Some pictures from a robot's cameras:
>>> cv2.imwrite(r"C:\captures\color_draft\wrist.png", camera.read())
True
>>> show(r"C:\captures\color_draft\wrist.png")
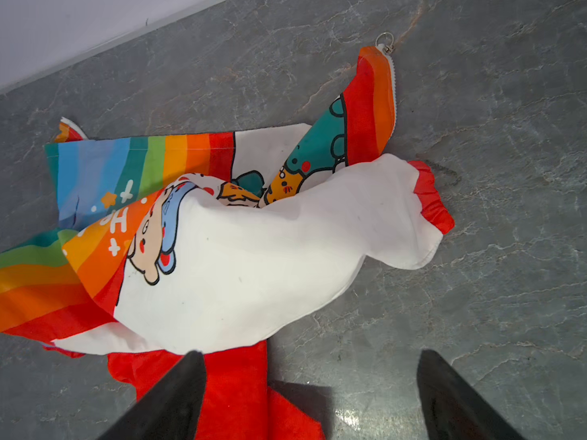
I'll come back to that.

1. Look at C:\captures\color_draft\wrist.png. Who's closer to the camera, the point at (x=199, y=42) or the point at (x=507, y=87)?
The point at (x=507, y=87)
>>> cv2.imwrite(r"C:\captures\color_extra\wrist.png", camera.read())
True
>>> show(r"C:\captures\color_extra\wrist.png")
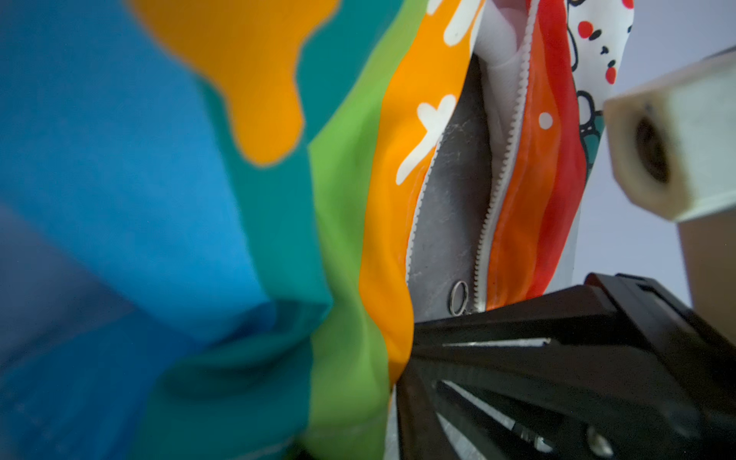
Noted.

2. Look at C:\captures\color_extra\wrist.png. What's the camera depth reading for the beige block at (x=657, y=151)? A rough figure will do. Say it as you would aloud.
Seven centimetres
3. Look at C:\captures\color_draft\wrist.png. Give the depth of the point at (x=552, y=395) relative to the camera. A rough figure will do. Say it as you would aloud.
Twenty-two centimetres
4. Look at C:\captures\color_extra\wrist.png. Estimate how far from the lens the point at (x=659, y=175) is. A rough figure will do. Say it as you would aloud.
Eight centimetres
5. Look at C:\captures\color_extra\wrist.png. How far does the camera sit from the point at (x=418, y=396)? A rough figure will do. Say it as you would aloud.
Seven centimetres
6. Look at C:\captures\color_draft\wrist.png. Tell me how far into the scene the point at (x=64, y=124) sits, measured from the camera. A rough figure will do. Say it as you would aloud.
Fifty centimetres
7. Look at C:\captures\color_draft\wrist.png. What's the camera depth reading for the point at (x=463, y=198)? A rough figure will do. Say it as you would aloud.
Twenty-six centimetres
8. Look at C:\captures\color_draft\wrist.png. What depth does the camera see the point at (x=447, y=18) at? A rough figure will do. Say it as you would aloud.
Twenty-eight centimetres
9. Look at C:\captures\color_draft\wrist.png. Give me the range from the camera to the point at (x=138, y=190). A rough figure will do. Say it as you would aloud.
Forty centimetres
